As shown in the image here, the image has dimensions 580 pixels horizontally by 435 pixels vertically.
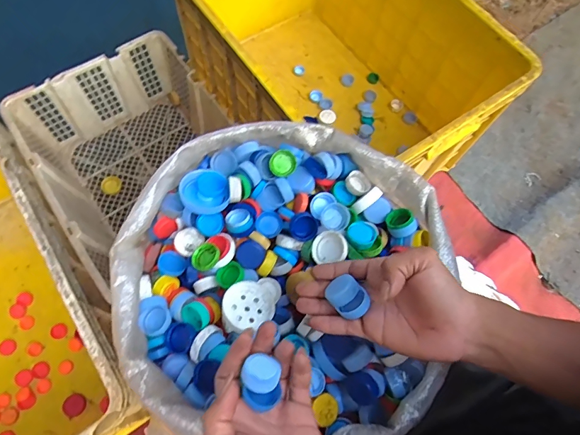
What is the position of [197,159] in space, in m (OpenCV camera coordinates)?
(-0.111, -0.069, 0.475)

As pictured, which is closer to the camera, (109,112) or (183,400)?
(183,400)

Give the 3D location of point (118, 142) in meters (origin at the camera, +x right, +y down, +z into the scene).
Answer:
(-0.400, -0.174, 0.918)

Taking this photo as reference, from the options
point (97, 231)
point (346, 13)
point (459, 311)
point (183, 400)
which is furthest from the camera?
point (346, 13)

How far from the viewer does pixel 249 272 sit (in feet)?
1.477

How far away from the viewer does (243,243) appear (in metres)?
0.447

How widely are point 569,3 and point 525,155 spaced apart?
0.845 meters

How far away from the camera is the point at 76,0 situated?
7.583ft

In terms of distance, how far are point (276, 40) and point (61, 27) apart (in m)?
1.977

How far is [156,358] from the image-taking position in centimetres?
41.5

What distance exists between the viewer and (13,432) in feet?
2.441

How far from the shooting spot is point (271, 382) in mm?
317

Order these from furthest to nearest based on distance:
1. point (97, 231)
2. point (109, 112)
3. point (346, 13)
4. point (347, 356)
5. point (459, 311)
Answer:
point (346, 13) > point (109, 112) > point (97, 231) > point (347, 356) > point (459, 311)

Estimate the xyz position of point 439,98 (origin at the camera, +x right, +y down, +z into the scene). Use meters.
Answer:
(0.338, -0.269, 0.894)

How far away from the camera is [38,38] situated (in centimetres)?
232.6

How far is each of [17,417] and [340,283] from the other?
75.1 centimetres

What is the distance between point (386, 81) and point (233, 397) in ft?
3.031

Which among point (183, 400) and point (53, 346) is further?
point (53, 346)

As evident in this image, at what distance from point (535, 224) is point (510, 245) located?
119mm

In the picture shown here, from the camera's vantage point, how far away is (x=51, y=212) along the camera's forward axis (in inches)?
26.43

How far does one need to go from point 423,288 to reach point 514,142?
1.487 meters

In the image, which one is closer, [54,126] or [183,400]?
[183,400]

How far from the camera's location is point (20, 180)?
2.029 feet
